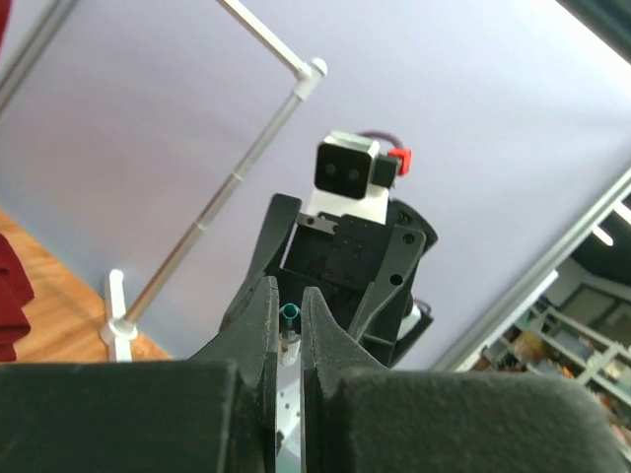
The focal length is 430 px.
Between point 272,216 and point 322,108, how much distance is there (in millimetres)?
556

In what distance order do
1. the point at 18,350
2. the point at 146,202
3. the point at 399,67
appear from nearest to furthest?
the point at 18,350, the point at 399,67, the point at 146,202

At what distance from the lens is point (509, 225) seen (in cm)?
81.0

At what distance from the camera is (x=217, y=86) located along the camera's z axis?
81.3 cm

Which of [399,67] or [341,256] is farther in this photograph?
[399,67]

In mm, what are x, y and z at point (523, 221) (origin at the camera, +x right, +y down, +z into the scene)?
(384, -28, 809)

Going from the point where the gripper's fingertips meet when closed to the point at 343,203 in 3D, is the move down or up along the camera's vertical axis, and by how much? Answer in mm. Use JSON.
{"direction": "up", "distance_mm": 45}

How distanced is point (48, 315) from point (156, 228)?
10.49 inches

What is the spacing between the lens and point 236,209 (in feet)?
2.75

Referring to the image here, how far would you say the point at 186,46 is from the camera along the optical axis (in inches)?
31.77

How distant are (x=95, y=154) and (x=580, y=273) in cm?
596.6

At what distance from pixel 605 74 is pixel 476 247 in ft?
1.24

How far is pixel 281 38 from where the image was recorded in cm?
78.8

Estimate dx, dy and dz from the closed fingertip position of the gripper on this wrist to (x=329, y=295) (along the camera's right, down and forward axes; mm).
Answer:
(18, 20, 144)

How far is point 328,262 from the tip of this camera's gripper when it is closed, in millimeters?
150

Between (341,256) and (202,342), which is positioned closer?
(341,256)

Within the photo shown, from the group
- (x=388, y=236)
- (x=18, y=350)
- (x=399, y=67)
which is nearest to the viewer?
(x=388, y=236)

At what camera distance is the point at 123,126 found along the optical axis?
2.715 ft

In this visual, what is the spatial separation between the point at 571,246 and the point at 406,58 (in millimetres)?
454

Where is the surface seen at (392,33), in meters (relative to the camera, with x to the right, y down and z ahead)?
(0.139, -0.370, 0.782)

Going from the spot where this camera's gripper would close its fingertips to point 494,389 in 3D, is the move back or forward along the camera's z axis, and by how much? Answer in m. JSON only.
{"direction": "back", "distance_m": 0.115}

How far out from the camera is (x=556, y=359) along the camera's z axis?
16.810 feet

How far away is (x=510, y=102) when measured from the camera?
0.79 m

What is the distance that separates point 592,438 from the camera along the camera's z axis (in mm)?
32

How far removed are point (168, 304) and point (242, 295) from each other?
68.2 cm

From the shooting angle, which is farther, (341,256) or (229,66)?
(229,66)

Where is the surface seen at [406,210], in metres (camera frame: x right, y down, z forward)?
(0.077, -0.022, 0.369)
